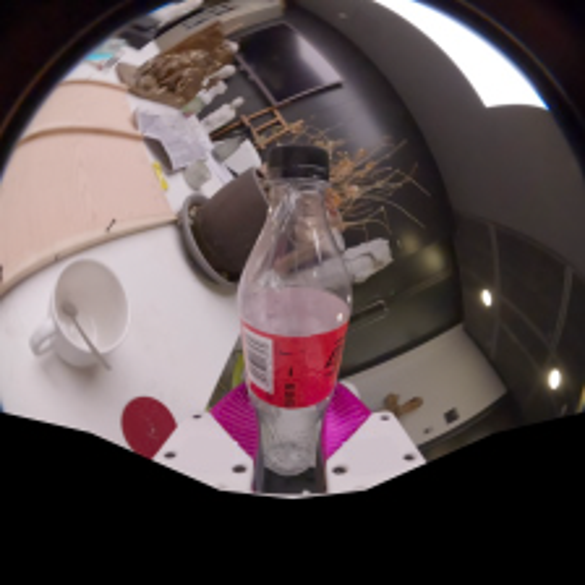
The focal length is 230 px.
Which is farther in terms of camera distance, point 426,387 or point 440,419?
point 426,387

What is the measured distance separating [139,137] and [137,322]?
0.462m

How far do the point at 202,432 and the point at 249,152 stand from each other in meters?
1.999

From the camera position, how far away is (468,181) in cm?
170.1

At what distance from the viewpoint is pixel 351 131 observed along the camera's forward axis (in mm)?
2015

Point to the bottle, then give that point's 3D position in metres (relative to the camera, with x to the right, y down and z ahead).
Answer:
(293, 301), at (0.000, 0.003, 0.076)

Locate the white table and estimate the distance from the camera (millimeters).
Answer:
[158,327], 297 millimeters

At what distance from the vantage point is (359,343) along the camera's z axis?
11.390ft

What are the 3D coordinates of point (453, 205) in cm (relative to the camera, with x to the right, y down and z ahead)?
(205.3, -111.3, 223.9)

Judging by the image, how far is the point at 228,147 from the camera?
82.2 centimetres

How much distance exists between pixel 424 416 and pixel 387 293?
1.934 m

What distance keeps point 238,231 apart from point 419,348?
3.943m

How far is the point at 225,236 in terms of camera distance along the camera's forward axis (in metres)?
0.447

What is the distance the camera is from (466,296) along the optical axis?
2897mm

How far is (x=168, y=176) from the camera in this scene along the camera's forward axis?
0.468m

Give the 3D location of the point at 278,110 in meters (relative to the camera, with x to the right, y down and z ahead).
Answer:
(-0.175, -1.991, 1.919)

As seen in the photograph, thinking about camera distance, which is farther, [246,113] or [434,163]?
[434,163]

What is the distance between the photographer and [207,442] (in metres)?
0.070

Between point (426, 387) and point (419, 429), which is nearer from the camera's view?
point (419, 429)

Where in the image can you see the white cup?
(87, 309)
